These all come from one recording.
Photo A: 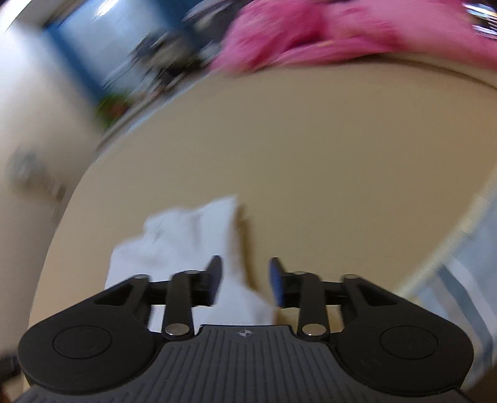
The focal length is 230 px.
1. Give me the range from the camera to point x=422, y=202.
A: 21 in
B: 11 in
B
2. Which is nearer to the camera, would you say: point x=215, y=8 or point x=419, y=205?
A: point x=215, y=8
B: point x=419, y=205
B
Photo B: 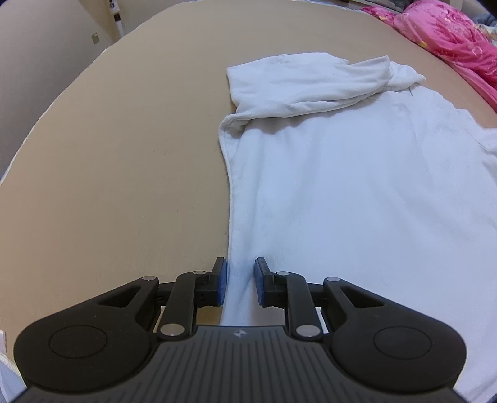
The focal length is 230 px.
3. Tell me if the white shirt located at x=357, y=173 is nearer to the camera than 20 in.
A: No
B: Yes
B
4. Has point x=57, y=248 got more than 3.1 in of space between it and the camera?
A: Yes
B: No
A
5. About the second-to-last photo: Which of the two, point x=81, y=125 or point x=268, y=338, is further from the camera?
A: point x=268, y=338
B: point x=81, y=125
B
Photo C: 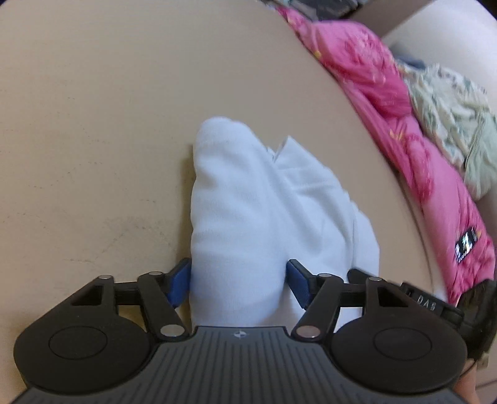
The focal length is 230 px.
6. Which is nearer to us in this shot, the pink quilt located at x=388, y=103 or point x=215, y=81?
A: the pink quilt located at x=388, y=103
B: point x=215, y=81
B
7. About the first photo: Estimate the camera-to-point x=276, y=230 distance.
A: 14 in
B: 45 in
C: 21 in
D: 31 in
A
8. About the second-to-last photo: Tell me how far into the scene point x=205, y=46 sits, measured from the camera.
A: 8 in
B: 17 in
B
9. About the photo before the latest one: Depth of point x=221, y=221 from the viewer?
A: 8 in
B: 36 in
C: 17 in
A
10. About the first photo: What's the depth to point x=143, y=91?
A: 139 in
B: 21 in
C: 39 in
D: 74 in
D
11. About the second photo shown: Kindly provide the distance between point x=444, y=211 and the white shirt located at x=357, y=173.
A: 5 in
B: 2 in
A
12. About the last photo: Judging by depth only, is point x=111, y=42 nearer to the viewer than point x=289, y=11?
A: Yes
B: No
A
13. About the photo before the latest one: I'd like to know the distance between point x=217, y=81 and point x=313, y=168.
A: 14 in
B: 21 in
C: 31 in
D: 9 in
D
